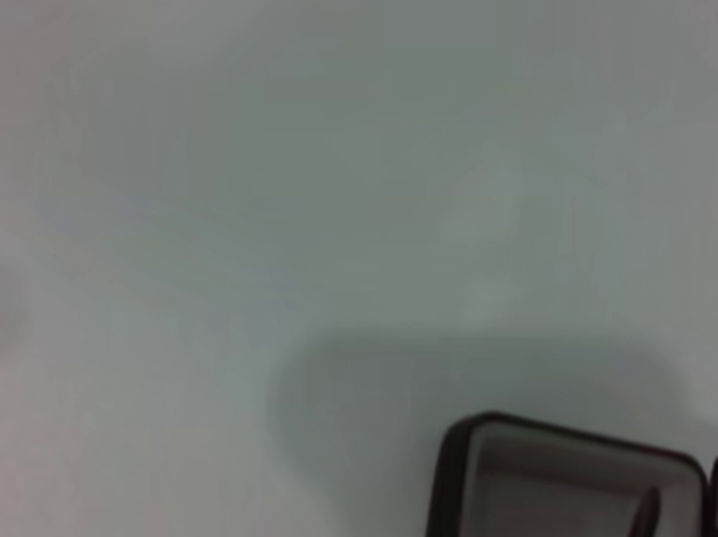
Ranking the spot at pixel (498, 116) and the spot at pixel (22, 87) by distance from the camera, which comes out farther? The spot at pixel (498, 116).
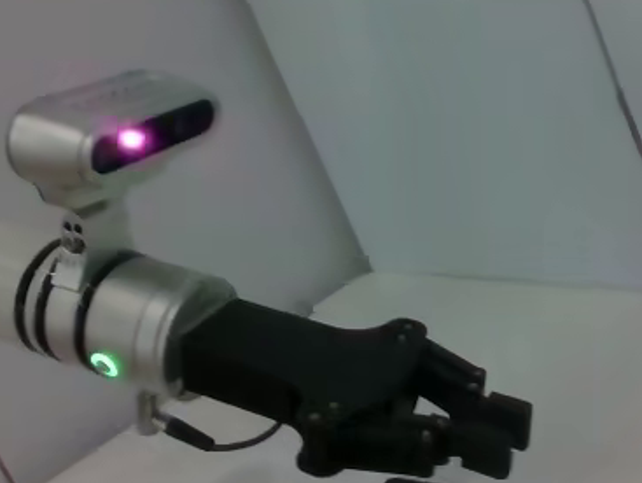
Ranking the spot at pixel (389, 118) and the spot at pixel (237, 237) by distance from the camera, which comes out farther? The spot at pixel (237, 237).
